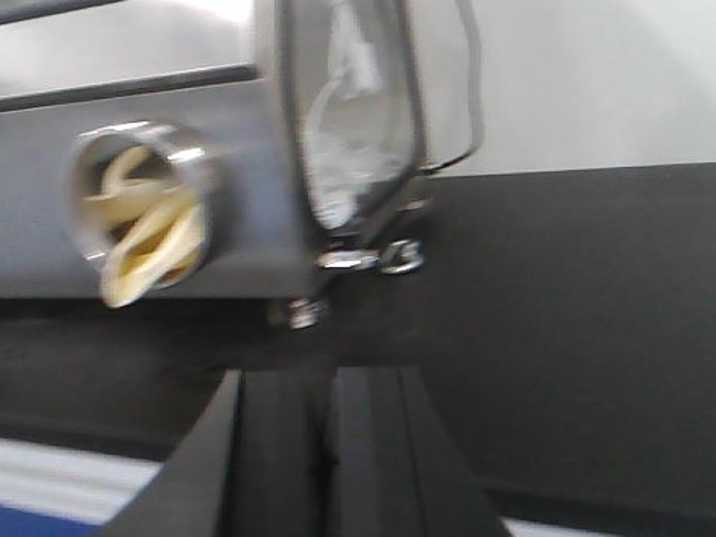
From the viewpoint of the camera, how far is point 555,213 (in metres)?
0.834

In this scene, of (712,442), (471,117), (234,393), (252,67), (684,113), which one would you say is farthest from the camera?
(471,117)

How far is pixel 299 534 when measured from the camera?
85 mm

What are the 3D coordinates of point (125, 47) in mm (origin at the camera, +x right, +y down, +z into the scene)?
(-191, -181, 599)

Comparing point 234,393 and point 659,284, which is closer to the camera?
point 234,393

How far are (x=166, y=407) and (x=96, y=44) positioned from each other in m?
0.304

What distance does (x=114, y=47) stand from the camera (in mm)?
603

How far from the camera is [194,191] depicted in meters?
0.620

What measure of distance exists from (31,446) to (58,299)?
0.862 ft

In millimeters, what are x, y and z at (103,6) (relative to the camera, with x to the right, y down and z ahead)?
(-210, -217, 603)

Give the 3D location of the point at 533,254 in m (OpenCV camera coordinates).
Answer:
(0.171, -0.015, 0.744)

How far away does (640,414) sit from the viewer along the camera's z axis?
0.478m

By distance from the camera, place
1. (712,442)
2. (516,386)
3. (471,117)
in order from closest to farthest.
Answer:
(712,442), (516,386), (471,117)

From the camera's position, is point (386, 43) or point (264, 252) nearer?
point (264, 252)

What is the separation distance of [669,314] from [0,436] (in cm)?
53.6

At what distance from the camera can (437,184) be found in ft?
3.347

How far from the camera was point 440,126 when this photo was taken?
3.548ft

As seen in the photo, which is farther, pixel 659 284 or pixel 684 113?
pixel 684 113

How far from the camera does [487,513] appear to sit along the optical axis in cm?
8.6

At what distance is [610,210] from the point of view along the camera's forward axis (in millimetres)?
815

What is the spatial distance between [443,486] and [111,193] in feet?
2.037

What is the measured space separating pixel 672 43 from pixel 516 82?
19.4 cm

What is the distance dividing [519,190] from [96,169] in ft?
1.678
